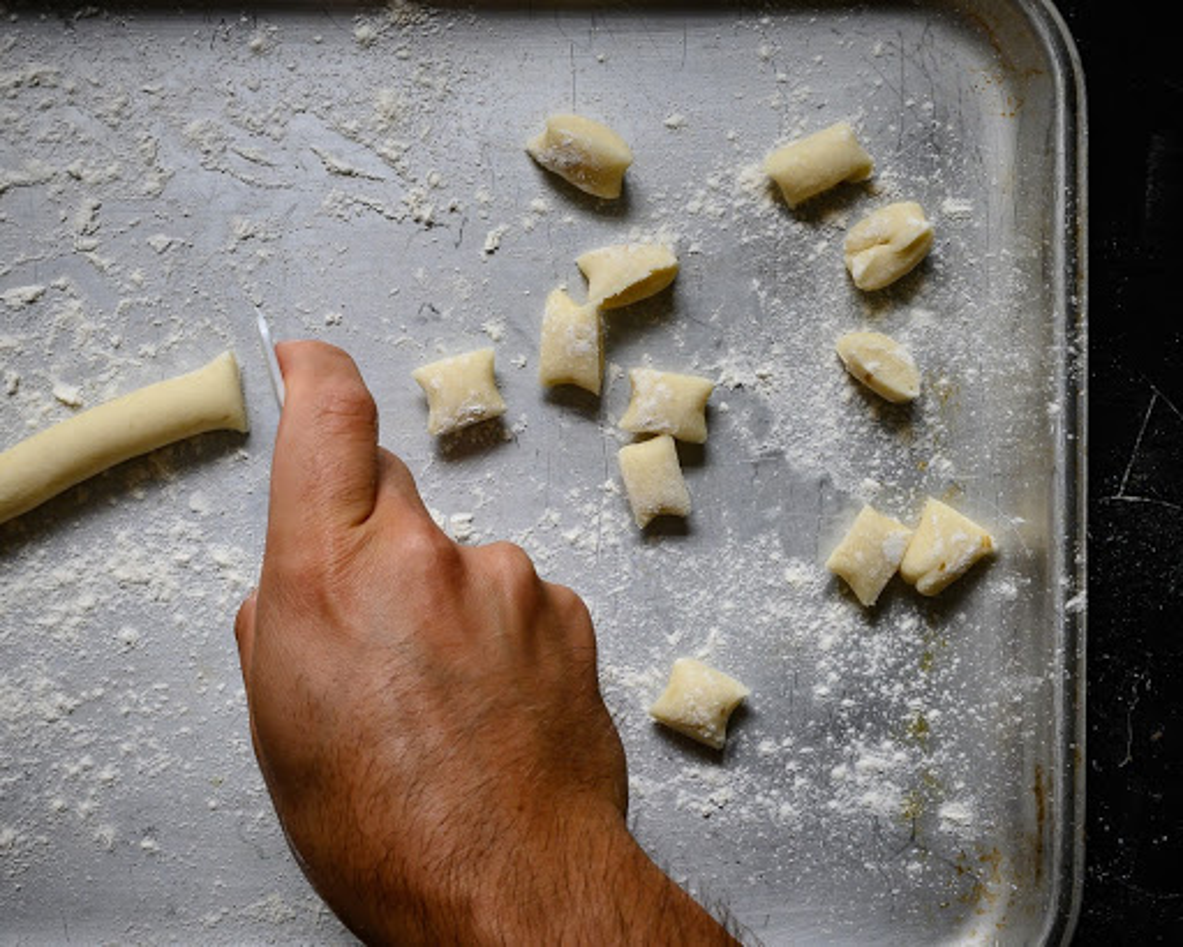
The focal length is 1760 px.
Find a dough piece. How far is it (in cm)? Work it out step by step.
Location: (819, 162)
Opposite edges: (770, 176), (865, 151)
Span in pixels = sqrt((865 - 770)**2 + (176 - 151)**2) = 98 px
Actual span ~ 2.5 cm
Depth = focal length * actual span / span in pixels = 1760 * 2.5 / 98 = 44.9 cm
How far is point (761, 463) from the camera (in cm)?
45.4
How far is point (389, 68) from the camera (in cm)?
45.6
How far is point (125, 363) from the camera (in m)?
0.452
